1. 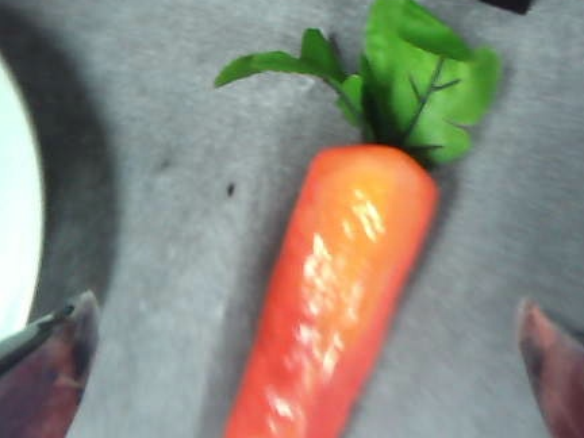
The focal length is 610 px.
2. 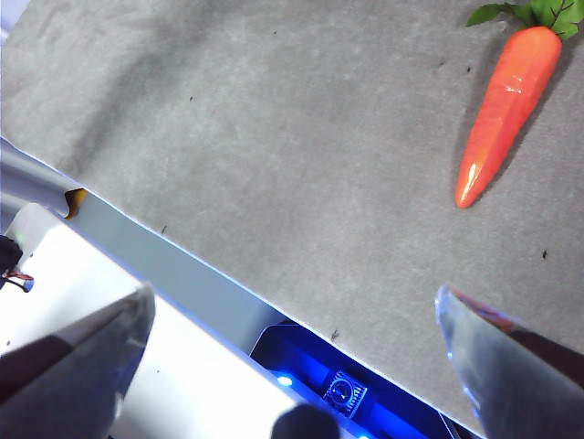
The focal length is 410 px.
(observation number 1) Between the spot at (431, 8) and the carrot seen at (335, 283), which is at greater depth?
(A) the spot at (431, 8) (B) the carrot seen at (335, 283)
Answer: A
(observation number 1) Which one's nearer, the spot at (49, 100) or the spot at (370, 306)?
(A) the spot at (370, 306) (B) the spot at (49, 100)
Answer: A
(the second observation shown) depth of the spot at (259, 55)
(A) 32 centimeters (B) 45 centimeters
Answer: B
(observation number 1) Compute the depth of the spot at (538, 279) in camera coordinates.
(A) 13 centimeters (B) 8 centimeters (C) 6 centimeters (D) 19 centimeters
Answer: D
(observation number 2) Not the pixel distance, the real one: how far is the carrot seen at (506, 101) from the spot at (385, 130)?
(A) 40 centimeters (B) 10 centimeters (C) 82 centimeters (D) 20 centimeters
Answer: B
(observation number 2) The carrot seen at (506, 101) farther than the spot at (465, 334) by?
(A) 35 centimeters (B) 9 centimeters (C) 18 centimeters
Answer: C
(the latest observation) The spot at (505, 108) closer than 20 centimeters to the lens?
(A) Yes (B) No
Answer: B
